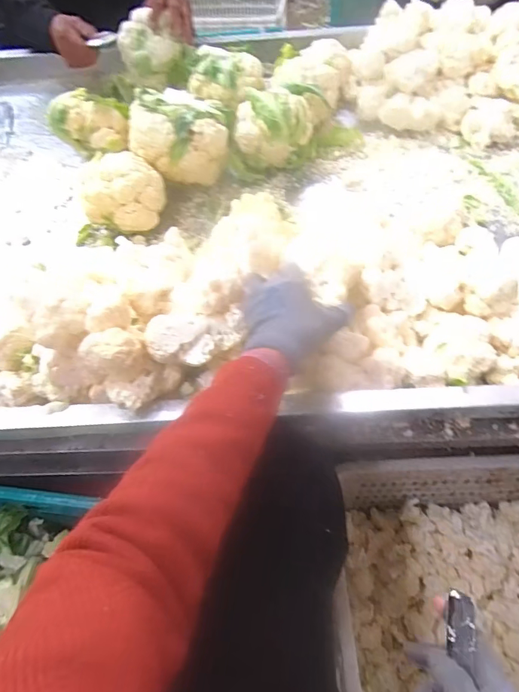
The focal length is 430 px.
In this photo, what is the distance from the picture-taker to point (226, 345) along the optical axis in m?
0.534

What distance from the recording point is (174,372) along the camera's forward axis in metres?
0.532

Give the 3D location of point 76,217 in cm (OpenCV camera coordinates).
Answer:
(-36.0, -25.3, 84.2)

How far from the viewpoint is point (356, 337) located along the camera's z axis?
0.519 metres

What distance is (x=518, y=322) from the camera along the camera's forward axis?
1.791 feet

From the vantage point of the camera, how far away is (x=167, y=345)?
50.2 centimetres

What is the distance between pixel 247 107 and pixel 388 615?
89.9 cm

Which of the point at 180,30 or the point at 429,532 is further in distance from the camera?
the point at 180,30

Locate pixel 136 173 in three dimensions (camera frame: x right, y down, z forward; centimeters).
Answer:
(-20.7, -29.1, 71.8)

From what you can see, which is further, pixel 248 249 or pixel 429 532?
pixel 429 532

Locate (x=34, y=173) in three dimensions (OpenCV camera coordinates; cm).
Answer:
(-48.8, -37.6, 92.9)

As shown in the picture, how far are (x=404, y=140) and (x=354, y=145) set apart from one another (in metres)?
0.113

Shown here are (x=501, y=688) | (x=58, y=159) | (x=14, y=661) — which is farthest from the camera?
(x=58, y=159)

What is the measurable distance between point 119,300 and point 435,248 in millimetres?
480

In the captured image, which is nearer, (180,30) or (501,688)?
(501,688)

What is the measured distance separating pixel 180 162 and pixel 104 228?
0.191 m

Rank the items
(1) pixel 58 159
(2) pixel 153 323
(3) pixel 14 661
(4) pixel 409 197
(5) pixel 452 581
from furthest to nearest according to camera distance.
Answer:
(1) pixel 58 159 → (4) pixel 409 197 → (5) pixel 452 581 → (2) pixel 153 323 → (3) pixel 14 661

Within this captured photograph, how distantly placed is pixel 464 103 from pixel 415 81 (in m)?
0.115

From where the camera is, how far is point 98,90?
1055 mm

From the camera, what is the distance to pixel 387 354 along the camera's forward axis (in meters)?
0.519

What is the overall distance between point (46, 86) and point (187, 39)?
389 millimetres

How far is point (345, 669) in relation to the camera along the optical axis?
19.82 inches

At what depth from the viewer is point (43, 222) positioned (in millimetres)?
836
